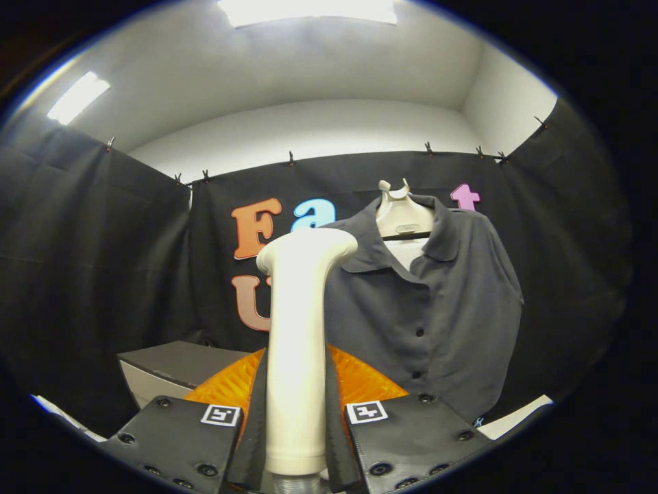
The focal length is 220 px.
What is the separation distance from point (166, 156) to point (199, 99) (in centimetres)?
79.9

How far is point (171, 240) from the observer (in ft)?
3.160

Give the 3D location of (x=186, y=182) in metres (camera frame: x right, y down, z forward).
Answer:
(-0.977, -0.542, 1.282)

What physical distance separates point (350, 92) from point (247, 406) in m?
2.646

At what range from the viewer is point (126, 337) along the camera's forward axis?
54.9cm

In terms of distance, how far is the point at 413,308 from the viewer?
0.347 meters

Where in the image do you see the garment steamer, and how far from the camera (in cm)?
(297,343), 10.9 cm

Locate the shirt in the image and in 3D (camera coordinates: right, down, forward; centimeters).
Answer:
[434,301], at (18.5, 10.3, 34.8)

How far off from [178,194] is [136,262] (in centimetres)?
57.3

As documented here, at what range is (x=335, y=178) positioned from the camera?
3.756ft

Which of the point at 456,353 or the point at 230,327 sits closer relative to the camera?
the point at 456,353

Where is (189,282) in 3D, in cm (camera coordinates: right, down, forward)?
(-75.3, 21.8, 103.9)

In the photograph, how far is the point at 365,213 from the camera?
0.428m

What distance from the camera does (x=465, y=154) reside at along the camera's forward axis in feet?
3.656

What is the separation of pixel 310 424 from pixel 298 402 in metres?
0.014

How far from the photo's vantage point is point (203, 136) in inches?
69.75

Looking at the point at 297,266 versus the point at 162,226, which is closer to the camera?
the point at 297,266

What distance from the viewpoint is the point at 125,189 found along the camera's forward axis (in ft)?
2.206

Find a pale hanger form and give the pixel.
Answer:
[401,213]
